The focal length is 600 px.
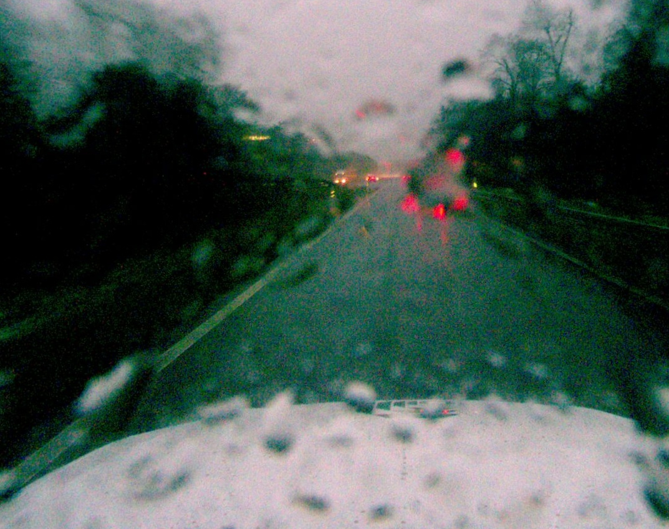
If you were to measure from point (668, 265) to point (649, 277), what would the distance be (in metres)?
0.33

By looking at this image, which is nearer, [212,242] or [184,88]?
[212,242]

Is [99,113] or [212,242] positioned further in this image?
[99,113]

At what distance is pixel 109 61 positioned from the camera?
16.8 meters

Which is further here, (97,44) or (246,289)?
(97,44)

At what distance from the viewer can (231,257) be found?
12.0 metres

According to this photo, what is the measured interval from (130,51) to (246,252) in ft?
26.4

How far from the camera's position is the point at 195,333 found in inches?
248

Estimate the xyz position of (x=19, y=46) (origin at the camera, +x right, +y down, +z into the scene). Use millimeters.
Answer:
(-5963, -4117, 11724)

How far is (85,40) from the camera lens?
15370 mm

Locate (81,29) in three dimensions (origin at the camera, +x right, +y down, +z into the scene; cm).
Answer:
(-643, -598, 1556)

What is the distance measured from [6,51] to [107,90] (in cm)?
391

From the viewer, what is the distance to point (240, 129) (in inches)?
919

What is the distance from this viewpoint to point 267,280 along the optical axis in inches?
362

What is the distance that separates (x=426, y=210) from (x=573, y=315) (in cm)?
2114

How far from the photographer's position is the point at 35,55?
1340cm

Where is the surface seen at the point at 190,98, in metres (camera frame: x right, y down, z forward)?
(-4.88, -5.65, 20.77)

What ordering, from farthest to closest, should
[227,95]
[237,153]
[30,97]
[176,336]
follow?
[237,153] > [227,95] > [30,97] > [176,336]

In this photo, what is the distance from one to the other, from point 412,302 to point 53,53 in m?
11.3

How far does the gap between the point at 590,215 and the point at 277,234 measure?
27.7 ft

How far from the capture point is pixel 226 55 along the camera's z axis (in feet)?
66.1

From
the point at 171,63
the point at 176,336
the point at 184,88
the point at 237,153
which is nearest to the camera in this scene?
the point at 176,336

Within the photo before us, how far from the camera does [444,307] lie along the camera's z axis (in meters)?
6.81
